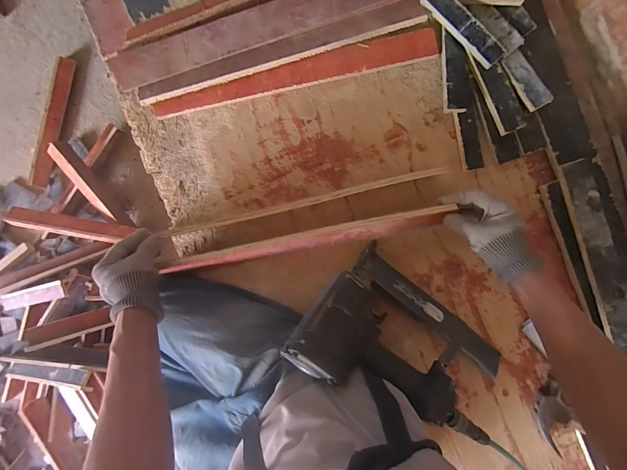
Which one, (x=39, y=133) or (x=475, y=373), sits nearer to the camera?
(x=475, y=373)

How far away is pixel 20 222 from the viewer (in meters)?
1.08

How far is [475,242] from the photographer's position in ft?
1.39

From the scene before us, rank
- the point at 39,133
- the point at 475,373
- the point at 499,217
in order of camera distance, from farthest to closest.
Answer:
the point at 39,133 > the point at 475,373 > the point at 499,217

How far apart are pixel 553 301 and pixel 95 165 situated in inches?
55.01

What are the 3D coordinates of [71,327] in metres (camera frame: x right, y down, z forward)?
(-0.892, 0.340, 1.084)

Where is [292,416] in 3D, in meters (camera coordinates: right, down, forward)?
(-0.027, 0.234, 0.379)

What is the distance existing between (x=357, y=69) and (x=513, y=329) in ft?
1.79

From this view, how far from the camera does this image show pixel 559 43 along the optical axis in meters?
0.51

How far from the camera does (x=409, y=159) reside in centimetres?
52.4

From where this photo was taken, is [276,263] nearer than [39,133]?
Yes

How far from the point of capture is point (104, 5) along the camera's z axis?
529 millimetres

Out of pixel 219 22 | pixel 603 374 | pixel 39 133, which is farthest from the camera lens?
pixel 39 133

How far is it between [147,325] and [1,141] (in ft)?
4.40

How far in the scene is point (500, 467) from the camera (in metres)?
0.54

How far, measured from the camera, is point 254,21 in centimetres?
46.7

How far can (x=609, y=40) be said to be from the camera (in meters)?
0.49

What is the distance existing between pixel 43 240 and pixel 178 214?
101.5cm

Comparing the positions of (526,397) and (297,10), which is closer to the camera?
(297,10)

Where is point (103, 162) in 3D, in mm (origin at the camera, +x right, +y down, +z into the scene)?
(-805, -279, 1128)

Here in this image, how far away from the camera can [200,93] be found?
20.33 inches

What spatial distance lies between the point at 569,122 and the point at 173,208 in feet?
2.34

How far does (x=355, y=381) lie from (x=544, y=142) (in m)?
0.51
